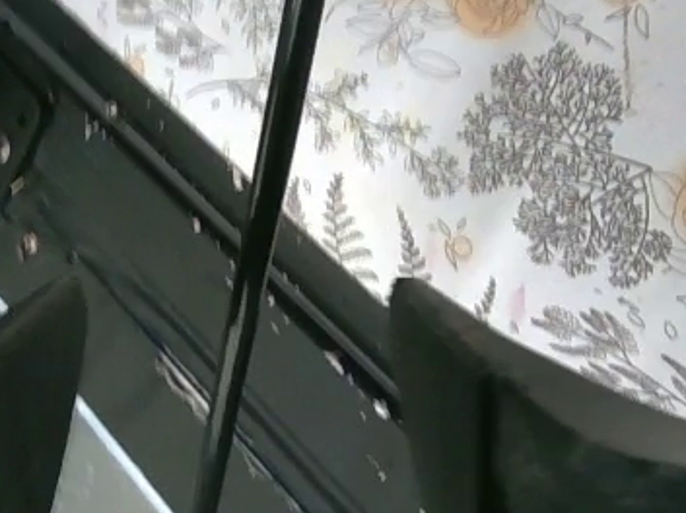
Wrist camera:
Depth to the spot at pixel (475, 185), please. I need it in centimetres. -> 28.2 centimetres.
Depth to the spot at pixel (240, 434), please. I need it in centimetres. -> 34.2 centimetres.
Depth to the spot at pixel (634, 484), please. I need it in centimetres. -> 6.6 centimetres.
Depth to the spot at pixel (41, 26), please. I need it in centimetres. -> 37.3 centimetres.
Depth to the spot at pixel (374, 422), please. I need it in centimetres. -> 31.2 centimetres.
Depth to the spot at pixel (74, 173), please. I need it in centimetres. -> 37.0 centimetres.
